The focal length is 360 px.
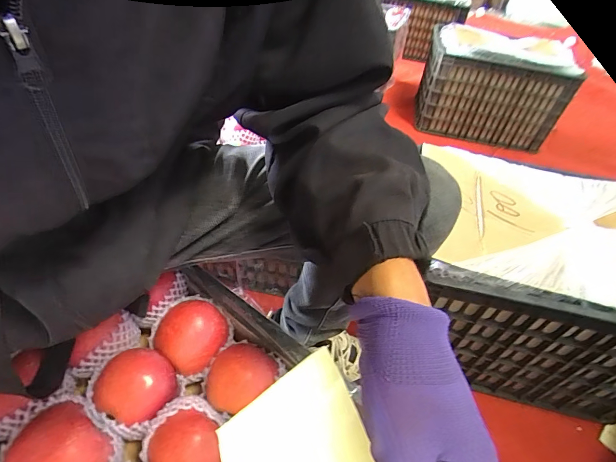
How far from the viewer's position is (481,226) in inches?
22.83

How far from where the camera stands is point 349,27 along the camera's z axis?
0.259 metres

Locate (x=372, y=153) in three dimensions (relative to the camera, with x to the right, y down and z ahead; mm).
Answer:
(49, -59, 271)

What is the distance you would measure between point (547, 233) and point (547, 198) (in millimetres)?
238

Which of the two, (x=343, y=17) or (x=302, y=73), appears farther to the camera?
(x=302, y=73)

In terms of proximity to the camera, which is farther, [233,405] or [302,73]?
[233,405]

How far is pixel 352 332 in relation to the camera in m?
0.653

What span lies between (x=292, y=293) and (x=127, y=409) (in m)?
0.278

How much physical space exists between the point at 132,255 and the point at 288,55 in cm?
21.3

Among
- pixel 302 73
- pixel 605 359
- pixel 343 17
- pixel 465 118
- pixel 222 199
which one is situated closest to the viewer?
pixel 343 17

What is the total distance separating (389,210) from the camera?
9.67 inches

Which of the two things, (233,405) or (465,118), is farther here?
(465,118)

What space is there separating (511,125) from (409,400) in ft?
4.269

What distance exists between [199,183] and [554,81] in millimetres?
1198

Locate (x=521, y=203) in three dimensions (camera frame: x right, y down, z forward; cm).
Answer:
(37.2, -4.7, 61.8)

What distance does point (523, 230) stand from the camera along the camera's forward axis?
577 millimetres

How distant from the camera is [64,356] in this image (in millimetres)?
402

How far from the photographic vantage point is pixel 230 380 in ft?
1.325

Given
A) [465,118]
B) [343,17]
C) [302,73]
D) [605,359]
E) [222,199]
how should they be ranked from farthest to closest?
[465,118] > [605,359] > [222,199] > [302,73] > [343,17]

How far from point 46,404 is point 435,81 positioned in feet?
4.229

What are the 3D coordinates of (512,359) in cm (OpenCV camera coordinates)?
(35.8, 22.4, 62.2)

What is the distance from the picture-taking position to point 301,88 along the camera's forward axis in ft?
0.963

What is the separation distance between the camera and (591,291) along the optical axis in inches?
21.88
